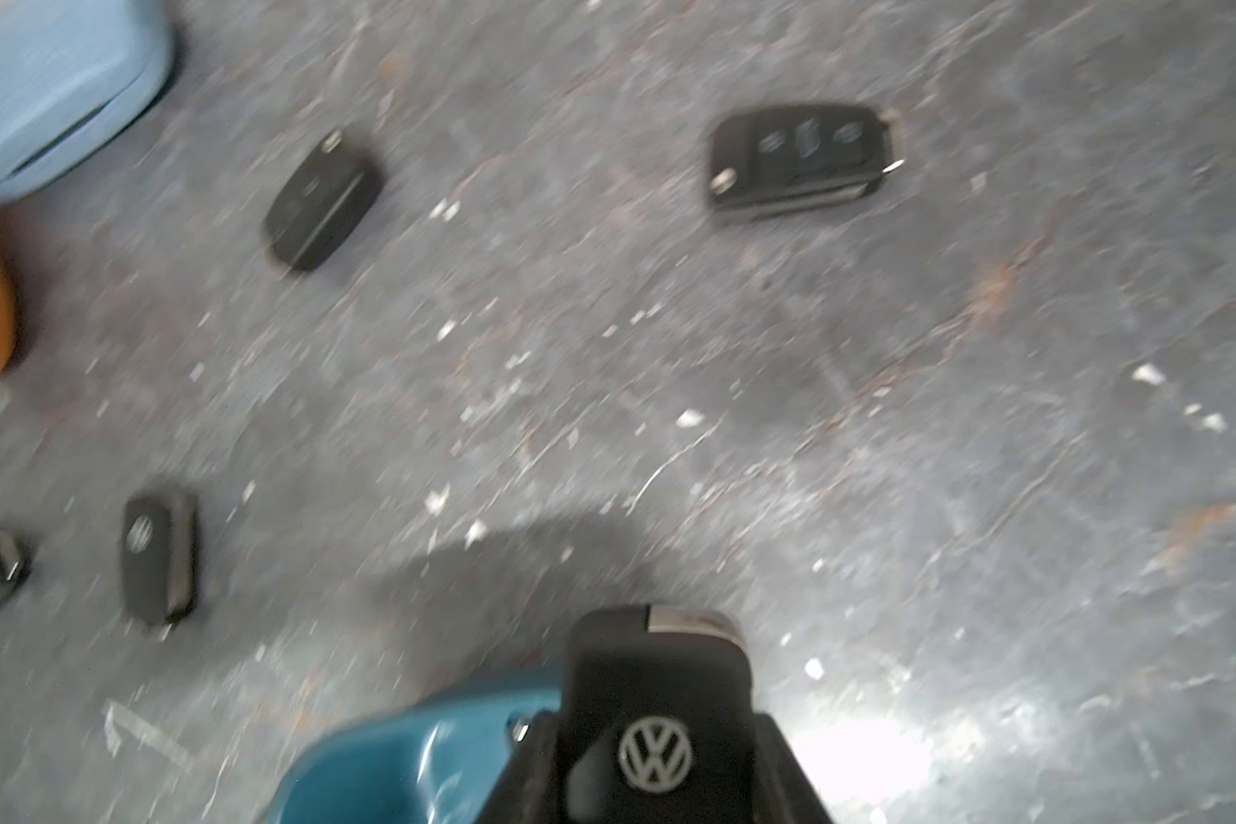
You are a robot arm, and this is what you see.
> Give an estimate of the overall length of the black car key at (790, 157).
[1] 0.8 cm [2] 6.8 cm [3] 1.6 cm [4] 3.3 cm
2
